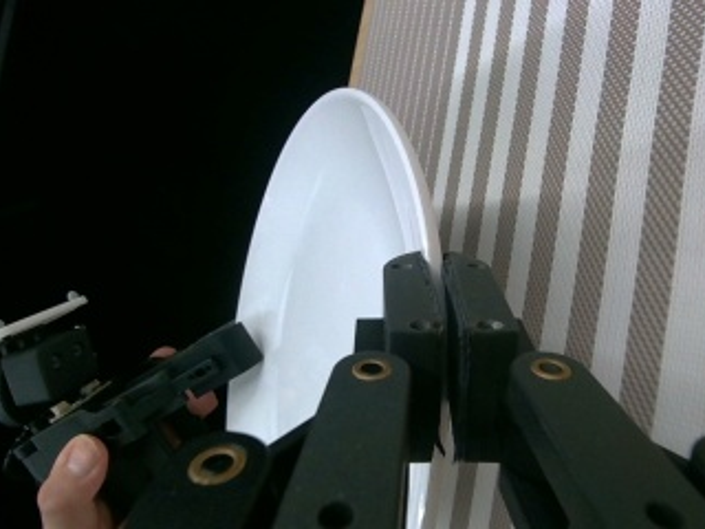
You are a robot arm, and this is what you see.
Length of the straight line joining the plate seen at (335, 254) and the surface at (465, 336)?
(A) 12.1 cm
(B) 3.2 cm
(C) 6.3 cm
A
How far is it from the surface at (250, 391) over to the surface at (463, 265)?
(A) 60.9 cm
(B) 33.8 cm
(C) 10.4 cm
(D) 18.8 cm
D
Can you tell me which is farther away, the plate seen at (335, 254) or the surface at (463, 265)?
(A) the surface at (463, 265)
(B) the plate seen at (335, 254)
B
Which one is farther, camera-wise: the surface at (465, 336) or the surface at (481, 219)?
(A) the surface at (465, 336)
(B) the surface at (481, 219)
B
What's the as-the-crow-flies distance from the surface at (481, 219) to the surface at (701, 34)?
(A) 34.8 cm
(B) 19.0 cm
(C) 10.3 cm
C
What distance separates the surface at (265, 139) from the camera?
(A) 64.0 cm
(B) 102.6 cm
B
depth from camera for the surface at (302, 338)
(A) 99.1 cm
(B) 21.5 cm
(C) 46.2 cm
B
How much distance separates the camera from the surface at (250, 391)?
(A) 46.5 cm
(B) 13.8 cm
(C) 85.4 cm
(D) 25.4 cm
D
